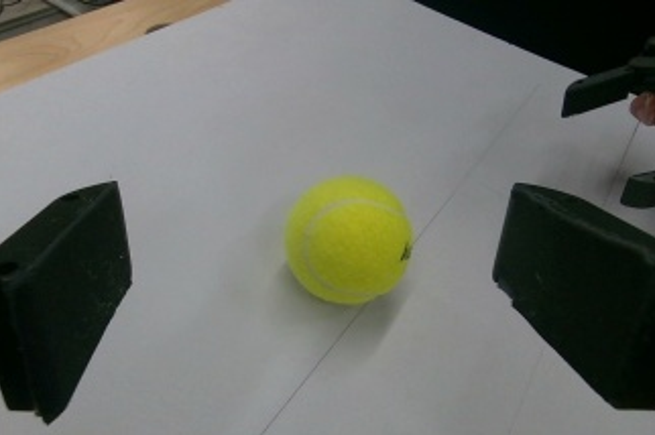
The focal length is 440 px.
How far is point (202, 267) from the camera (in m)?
0.250
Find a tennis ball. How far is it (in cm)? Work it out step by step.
Position in the image: (348, 234)
Edge pixels: (348, 177), (348, 303)
Size in the image = 303 − 177 = 126 px
Physical size ≈ 6.3 cm
Distance = focal length × physical size / size in the image = 440 × 6.3 / 126 = 22.0 cm
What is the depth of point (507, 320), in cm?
25.7
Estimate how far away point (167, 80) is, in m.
0.356
